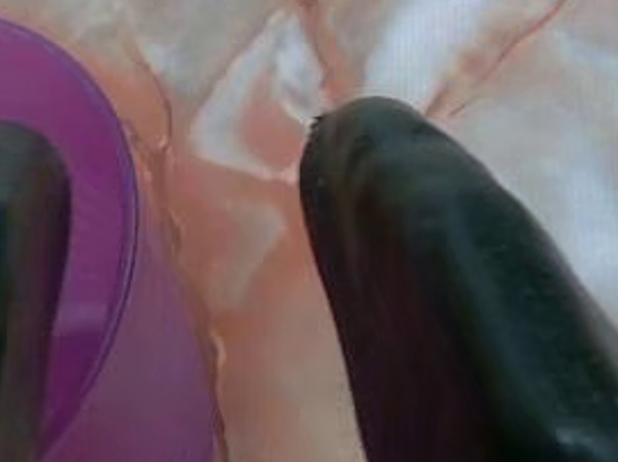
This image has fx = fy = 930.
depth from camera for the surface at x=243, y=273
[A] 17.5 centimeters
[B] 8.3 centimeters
[A]
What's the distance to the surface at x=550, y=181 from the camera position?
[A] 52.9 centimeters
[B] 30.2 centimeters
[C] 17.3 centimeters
[C]
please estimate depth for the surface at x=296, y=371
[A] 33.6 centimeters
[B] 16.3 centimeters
[B]
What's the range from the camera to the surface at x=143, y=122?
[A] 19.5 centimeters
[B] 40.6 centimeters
[A]
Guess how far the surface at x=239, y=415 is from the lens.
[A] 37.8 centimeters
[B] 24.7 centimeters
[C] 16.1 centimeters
[C]
